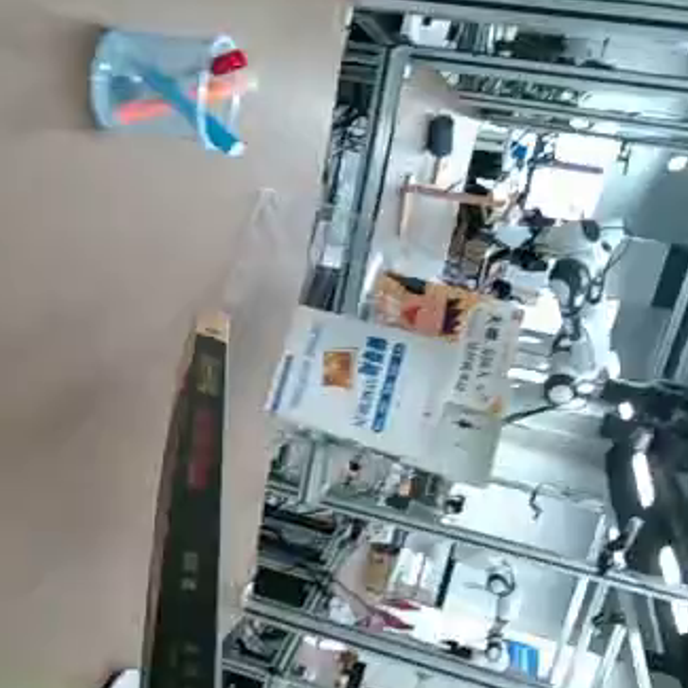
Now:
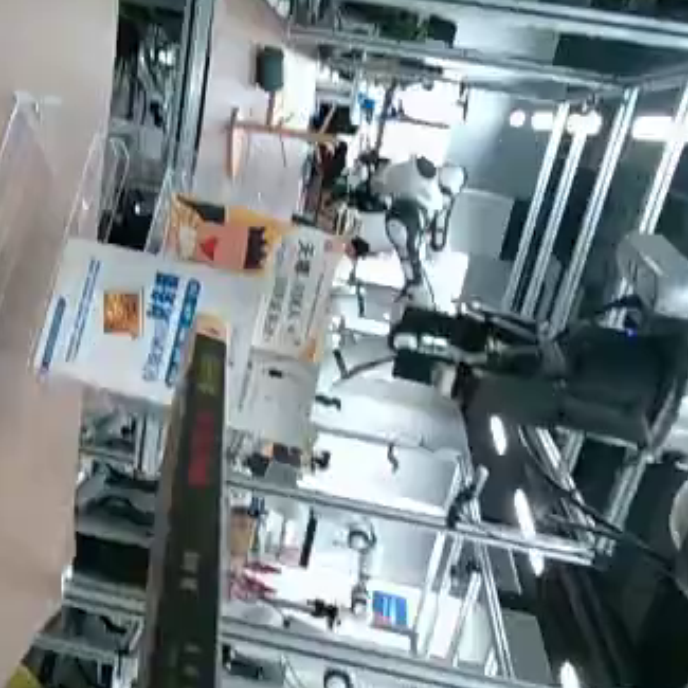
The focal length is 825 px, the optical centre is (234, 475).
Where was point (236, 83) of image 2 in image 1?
[409, 151]
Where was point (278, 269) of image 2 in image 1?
[470, 335]
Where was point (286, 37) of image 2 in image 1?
[455, 103]
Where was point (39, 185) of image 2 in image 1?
[266, 259]
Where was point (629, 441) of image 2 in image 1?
out of view
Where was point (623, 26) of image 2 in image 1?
out of view
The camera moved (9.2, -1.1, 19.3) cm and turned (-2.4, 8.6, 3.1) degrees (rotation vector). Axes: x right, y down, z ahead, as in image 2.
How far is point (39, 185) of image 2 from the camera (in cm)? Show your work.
Same point in image 1: (266, 259)
Lens distortion: small
Without the rotation = (266, 259) rotated by (2.4, -8.6, -3.1) degrees = (128, 222)
Parallax in x = 128 − 39 = 89 px
Pixels from centre = 128 − 234 = -106 px
Depth = (focal length × move right − pixels from centre × move ahead) ÷ parallax = (825 × 9.2 − (-106) × 19.3) ÷ 89 = (7590 − (-2045.8)) ÷ 89 = 9635.8 ÷ 89 = 108.3 cm
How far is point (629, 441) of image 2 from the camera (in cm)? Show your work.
Same point in image 1: out of view, so can't triangulate
Depth ≈ 56.6 cm
